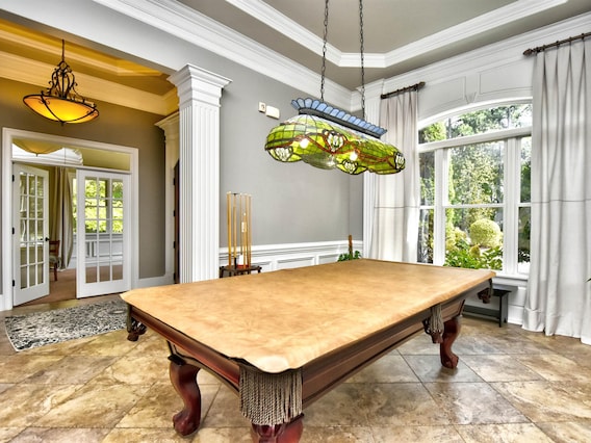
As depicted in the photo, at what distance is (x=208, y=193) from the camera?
3192mm

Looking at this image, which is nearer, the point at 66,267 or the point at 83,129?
the point at 83,129

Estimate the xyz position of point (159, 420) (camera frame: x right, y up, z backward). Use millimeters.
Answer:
(-765, -1128, -1777)

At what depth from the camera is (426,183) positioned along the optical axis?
13.9ft

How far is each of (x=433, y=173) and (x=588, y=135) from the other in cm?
162

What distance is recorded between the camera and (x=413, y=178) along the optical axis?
13.4 feet

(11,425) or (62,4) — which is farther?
(62,4)

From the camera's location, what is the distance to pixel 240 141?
3560mm

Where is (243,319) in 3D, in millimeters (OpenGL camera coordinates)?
(-197, -380, -1201)

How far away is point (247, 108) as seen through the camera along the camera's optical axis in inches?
142

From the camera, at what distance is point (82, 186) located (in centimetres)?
473

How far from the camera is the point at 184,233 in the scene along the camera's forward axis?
10.4 feet

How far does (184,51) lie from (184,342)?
2964 millimetres

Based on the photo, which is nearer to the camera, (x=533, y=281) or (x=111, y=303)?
(x=533, y=281)

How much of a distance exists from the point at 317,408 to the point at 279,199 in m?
2.54

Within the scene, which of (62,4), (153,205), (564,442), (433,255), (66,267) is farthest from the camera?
(66,267)

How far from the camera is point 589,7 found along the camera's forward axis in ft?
9.17

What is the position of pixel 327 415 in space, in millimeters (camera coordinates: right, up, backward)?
(189, -1138, -1800)

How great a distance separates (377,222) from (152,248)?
376 cm

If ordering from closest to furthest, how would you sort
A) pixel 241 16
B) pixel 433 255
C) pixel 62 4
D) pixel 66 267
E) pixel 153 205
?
pixel 62 4 < pixel 241 16 < pixel 433 255 < pixel 153 205 < pixel 66 267

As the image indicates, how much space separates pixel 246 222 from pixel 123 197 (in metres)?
2.89

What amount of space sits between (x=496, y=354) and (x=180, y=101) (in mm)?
3877

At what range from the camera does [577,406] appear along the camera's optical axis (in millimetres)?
1835
